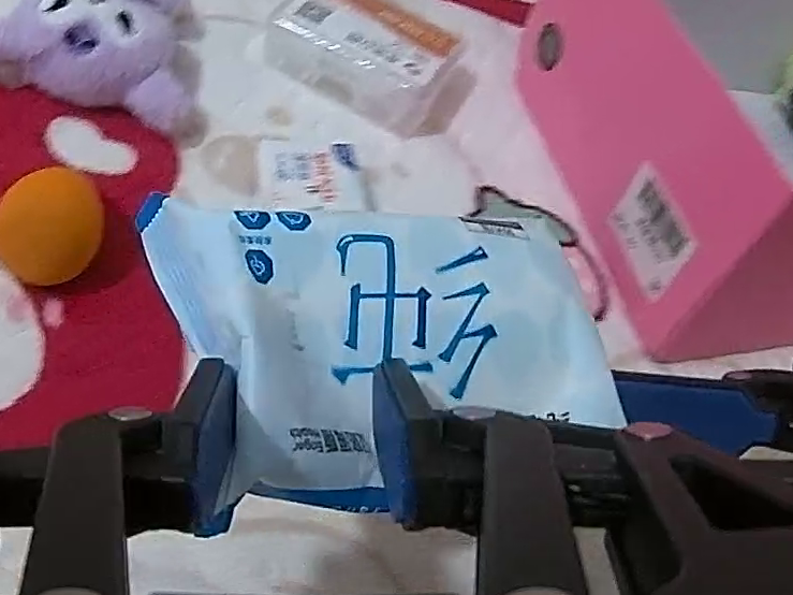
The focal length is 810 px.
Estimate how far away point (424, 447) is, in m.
0.104
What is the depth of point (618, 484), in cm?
8.5
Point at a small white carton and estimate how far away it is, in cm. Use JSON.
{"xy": [316, 171], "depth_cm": 33.5}
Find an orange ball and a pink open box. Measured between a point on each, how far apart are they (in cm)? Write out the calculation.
Orange ball: pixel (48, 227), depth ≈ 27.2 cm
Pink open box: pixel (751, 162), depth ≈ 26.0 cm
Offset across the image ≈ 25.4 cm
Depth offset = 27.2 - 26.0 = 1.2 cm
Total distance = √(offset across the image² + depth offset²) = √(25.4² + 1.2²) = 25.4 cm
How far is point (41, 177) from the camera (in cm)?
28.2
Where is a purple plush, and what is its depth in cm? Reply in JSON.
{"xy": [98, 31], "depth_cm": 34.0}
